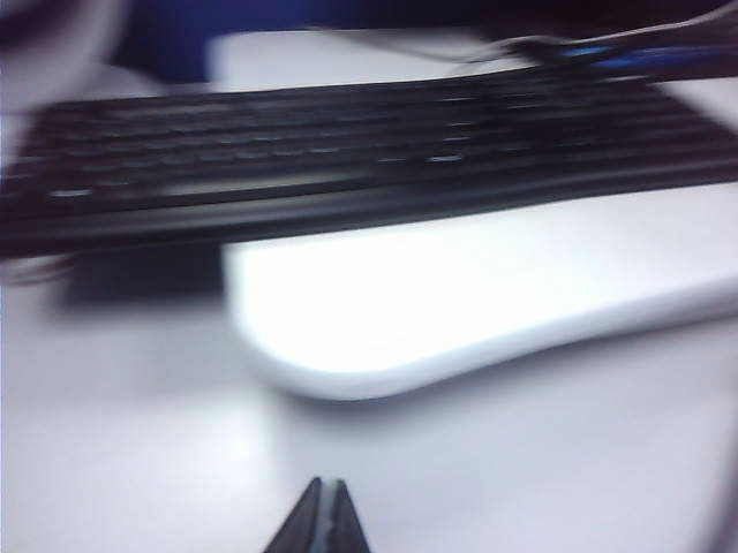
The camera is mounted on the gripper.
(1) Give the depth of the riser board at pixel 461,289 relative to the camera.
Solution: 227 millimeters
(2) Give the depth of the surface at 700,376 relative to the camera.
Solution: 261 millimeters
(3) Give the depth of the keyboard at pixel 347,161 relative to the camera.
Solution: 275 millimeters
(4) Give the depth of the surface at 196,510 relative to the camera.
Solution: 208 millimeters
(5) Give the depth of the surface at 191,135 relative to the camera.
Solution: 292 millimeters
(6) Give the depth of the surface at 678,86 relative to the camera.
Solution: 430 millimeters
